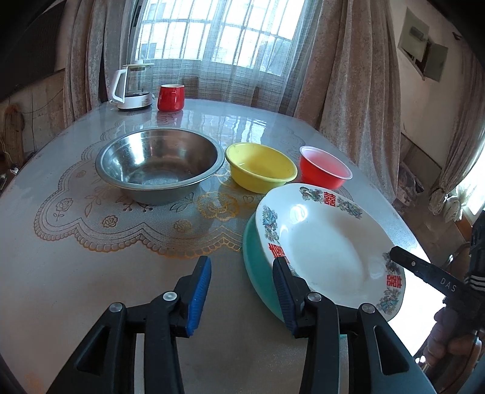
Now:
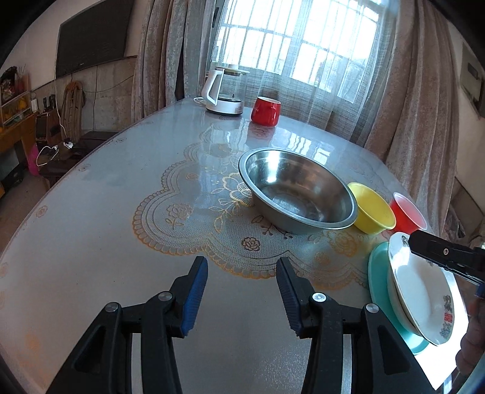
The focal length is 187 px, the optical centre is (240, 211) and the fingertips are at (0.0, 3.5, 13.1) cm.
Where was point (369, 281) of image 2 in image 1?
[244, 244]
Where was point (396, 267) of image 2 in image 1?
[286, 224]
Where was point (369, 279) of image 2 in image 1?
[243, 243]
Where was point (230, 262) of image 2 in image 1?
[89, 240]
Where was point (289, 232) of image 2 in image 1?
[149, 204]
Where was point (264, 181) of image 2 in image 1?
[132, 164]
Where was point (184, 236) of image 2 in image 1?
[62, 224]
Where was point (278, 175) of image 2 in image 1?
[145, 154]
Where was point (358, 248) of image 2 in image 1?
[241, 210]
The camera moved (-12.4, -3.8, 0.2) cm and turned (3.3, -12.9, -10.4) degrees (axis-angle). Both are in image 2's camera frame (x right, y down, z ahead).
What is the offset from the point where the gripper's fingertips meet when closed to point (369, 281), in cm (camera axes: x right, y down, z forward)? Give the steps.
In image 1: (244, 244)
Lens distortion: too large to triangulate
Depth ≈ 18.1 cm
Right of the camera ≈ 16.2 cm
Down from the camera ≈ 8.7 cm
Offset = (right, down, depth) − fingertips = (16.2, 8.7, 18.1) − (0.0, 3.5, 13.1) = (16.2, 5.2, 5.0) cm
Would closing now pinch that exact spot? no
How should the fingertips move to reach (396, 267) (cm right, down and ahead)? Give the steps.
In image 1: (286, 224)
Lens distortion: too large to triangulate
Depth ≈ 18.8 cm
Right of the camera ≈ 22.3 cm
Down from the camera ≈ 8.0 cm
Offset = (right, down, depth) − fingertips = (22.3, 8.0, 18.8) − (0.0, 3.5, 13.1) = (22.3, 4.5, 5.7) cm
Would closing now pinch that exact spot? no
